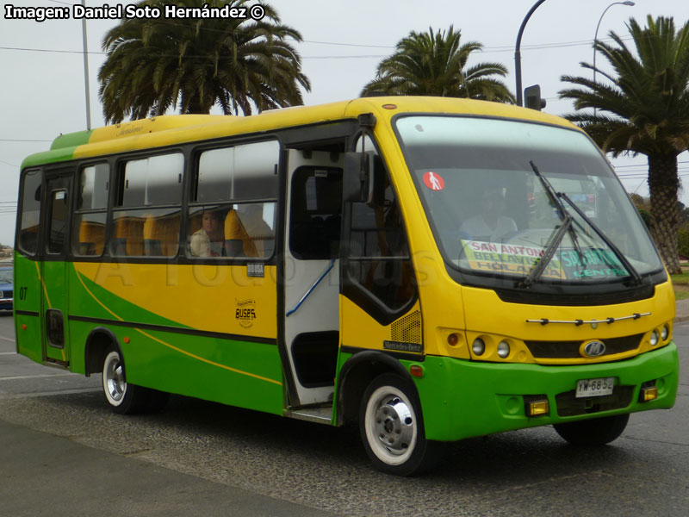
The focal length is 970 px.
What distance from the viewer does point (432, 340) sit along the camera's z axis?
6.09 m

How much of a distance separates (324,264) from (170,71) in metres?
19.1

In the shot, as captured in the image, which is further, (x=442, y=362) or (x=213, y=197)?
(x=213, y=197)

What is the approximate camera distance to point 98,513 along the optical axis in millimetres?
5832

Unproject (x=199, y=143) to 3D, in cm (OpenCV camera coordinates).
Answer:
(-130, -103, 869)

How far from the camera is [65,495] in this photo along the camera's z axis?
20.8ft

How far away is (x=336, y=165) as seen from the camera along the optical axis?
7.61 metres

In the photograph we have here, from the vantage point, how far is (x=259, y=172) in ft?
25.9

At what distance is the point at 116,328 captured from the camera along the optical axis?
9.74 metres

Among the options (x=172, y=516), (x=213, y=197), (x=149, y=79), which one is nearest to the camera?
(x=172, y=516)

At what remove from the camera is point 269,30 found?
26.0 meters

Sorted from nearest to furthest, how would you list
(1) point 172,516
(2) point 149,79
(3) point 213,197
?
(1) point 172,516 < (3) point 213,197 < (2) point 149,79

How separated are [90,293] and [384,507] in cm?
533

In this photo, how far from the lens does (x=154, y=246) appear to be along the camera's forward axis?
9.15m

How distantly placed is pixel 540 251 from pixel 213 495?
8.59ft

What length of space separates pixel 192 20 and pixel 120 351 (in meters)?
16.9

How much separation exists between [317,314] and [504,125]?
2.03m

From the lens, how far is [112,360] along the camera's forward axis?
1005 centimetres

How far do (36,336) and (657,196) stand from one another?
24435mm

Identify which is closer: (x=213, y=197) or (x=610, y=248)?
(x=610, y=248)

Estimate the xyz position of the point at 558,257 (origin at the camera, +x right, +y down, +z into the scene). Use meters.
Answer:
(1.39, -0.01, 6.34)

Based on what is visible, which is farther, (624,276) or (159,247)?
(159,247)

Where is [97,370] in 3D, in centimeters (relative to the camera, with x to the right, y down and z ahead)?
(-259, 118, 1023)
